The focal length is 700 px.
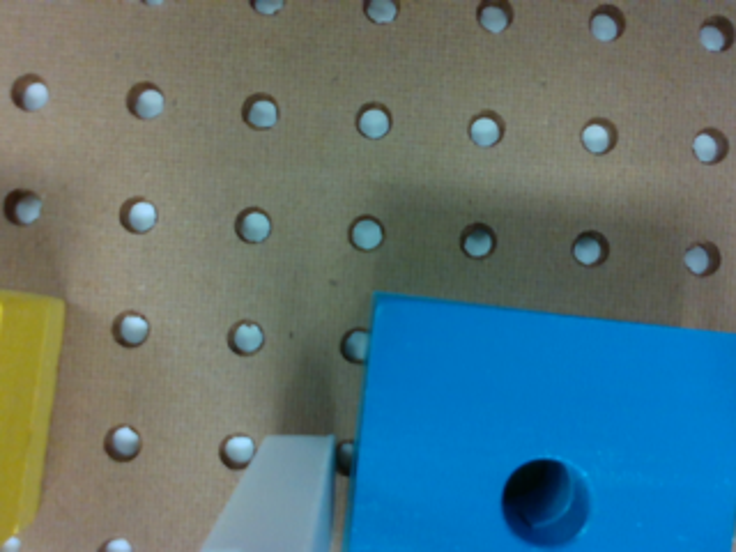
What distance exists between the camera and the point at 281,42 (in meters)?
0.158

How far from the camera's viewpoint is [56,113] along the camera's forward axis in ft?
0.515

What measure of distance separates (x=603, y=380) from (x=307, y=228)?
0.070 m

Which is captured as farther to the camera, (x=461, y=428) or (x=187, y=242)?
(x=187, y=242)

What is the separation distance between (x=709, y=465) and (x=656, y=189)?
2.45 inches

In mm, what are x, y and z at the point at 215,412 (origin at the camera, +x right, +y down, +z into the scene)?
(-35, 31, 158)

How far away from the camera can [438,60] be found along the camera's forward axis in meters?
0.159

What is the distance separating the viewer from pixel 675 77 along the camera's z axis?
16.0 cm

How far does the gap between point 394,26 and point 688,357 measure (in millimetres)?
93

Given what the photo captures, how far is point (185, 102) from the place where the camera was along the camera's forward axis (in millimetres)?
158

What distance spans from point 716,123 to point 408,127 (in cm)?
7.0

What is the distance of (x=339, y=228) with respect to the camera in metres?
0.159

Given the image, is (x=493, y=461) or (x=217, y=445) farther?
(x=217, y=445)

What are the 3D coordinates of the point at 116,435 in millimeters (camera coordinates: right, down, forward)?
(-57, 36, 159)

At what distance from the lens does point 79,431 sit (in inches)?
6.20

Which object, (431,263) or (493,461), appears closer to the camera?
(493,461)

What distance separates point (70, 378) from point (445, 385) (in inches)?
3.36

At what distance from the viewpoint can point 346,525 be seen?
147mm

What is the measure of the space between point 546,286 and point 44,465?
0.118m

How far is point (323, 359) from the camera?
15.9 cm

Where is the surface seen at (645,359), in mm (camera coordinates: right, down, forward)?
(50, 15, 128)
